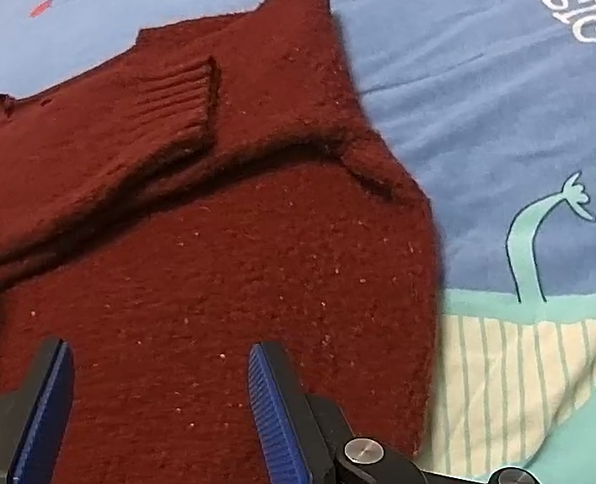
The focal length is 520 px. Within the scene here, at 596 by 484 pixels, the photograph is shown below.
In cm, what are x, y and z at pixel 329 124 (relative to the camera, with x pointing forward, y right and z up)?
(27.7, 1.8, 6.2)

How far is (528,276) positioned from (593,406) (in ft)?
0.23

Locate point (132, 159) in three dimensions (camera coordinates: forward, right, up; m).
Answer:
(0.290, -0.094, 0.048)

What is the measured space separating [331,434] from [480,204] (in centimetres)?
20.1

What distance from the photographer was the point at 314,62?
1.020 feet

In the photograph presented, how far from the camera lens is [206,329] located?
250 millimetres

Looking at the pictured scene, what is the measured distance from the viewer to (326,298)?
0.801ft

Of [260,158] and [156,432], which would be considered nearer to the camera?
[156,432]

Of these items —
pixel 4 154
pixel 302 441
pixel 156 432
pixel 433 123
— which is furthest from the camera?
pixel 4 154

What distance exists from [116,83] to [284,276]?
0.21m

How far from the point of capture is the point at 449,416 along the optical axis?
0.21 meters

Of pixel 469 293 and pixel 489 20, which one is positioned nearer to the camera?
pixel 469 293

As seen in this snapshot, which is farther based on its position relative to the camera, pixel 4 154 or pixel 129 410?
pixel 4 154

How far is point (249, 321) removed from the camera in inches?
9.68

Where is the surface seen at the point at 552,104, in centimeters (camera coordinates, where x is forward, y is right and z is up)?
(27.8, 15.5, 7.5)

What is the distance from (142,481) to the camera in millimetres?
217

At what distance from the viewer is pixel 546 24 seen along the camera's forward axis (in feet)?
1.05

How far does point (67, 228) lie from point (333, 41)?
0.680 feet

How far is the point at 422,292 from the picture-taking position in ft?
0.72

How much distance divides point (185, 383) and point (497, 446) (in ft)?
0.48

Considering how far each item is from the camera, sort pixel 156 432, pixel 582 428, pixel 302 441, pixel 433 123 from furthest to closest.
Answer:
pixel 433 123
pixel 156 432
pixel 582 428
pixel 302 441

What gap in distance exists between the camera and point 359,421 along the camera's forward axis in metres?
0.20

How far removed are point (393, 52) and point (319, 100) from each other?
101mm
